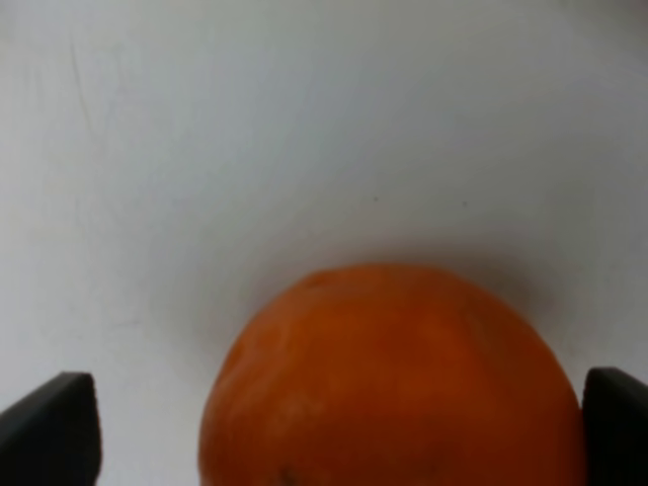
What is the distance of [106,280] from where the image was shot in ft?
0.46

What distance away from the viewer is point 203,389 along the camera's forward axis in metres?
0.15

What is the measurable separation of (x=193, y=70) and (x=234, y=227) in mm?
34

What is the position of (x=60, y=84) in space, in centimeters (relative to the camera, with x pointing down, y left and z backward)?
(-3.4, 5.6, -13.0)

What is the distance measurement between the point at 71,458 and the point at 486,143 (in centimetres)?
10.2

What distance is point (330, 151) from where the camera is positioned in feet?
0.44

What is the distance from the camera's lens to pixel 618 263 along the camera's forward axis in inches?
5.50

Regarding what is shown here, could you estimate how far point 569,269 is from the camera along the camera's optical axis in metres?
0.14

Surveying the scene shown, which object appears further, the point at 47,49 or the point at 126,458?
the point at 126,458

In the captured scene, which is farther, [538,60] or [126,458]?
[126,458]

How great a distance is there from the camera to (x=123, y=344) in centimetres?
14.5

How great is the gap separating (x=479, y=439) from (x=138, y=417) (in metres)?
0.09

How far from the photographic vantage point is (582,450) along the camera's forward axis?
0.11m

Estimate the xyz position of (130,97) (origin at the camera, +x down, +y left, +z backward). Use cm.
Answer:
(-3.2, 4.1, -13.0)

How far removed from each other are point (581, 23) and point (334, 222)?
65 mm

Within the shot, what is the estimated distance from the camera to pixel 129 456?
6.01 inches

